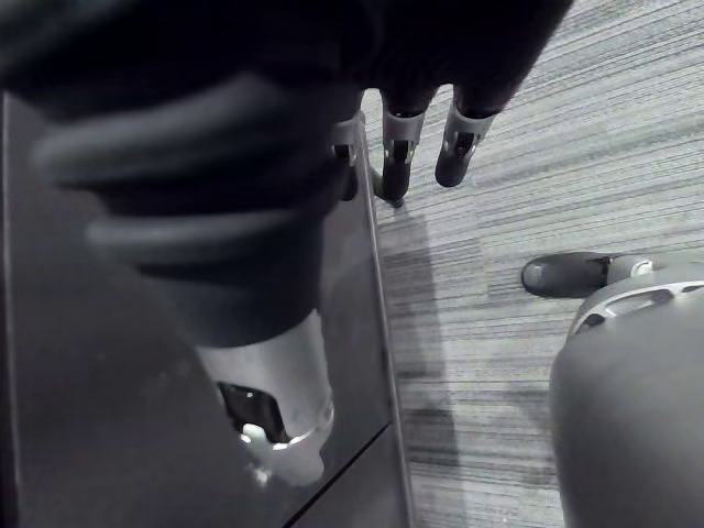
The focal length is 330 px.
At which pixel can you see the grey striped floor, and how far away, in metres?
(572, 153), 0.511 metres

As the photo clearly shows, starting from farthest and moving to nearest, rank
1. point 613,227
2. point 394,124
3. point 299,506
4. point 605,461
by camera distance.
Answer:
1. point 613,227
2. point 299,506
3. point 394,124
4. point 605,461

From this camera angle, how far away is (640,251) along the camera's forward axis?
1.550 feet

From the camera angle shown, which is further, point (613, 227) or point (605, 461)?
point (613, 227)

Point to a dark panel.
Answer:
(55, 441)

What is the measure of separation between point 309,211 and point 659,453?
121 millimetres

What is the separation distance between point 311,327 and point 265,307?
12mm

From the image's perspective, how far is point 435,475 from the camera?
0.579m

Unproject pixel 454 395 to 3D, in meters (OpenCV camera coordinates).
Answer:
(0.189, 0.205, 0.568)

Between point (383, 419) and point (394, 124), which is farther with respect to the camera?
point (383, 419)

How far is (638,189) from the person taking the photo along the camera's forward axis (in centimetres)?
47.3

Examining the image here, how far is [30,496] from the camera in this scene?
104 mm

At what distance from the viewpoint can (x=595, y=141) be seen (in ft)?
1.636

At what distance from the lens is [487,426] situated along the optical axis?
543 millimetres

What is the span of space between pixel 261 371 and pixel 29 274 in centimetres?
10.9

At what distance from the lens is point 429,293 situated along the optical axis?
595 mm

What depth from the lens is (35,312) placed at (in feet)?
0.376

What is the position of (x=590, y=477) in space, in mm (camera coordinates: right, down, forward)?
(81, 67, 108)

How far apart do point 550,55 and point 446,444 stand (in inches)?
26.28
